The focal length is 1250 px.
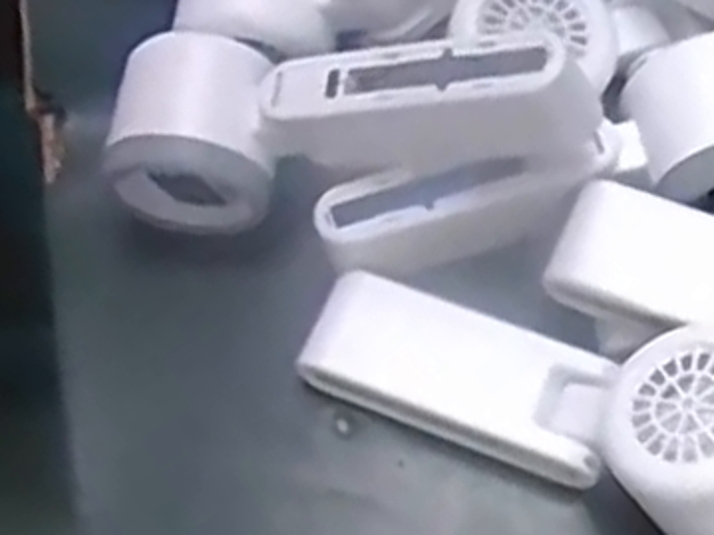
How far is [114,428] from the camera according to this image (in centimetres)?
41.5

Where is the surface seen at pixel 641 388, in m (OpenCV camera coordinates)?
(0.083, 0.035, 0.361)

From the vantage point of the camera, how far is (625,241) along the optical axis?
389mm

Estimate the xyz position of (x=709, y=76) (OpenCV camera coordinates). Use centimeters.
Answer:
(11.7, -6.3, 40.8)

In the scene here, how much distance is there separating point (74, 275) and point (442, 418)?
5.19 inches

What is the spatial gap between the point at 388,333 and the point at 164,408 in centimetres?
8.1

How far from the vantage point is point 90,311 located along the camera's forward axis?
0.42 m

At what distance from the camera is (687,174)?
39.5cm

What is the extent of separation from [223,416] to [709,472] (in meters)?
0.16

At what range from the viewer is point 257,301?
1.396 ft

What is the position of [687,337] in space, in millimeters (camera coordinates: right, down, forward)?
(97, 20, 362)

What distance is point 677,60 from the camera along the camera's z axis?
41.0 centimetres

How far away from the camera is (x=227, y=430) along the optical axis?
1.362ft

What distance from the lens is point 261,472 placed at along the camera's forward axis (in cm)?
41.0

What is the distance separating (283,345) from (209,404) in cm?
3.1

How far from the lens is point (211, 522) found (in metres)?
0.41
